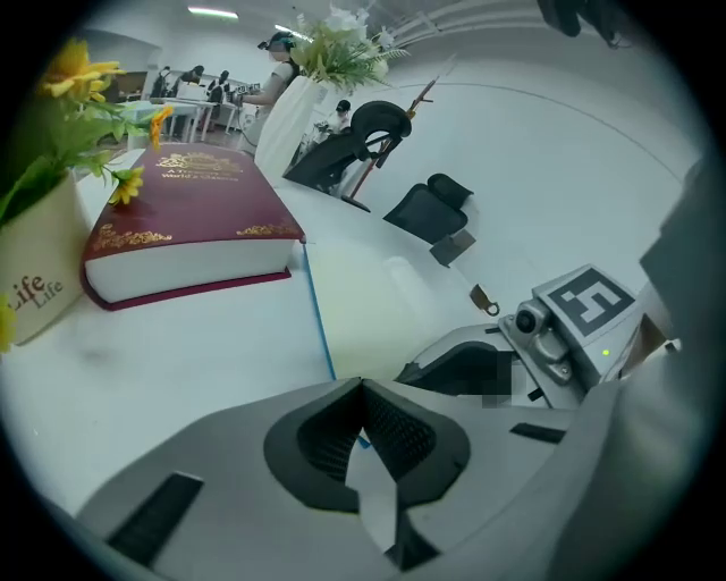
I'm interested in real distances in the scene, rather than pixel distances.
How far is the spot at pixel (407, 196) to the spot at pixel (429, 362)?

130.7 cm

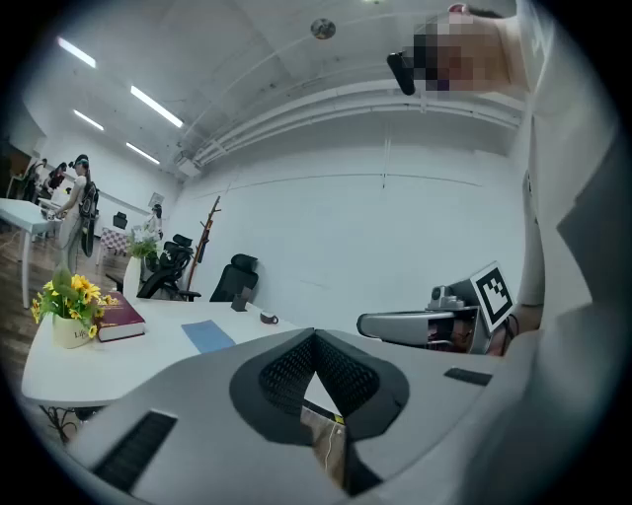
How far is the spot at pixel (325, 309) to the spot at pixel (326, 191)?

107.9 cm

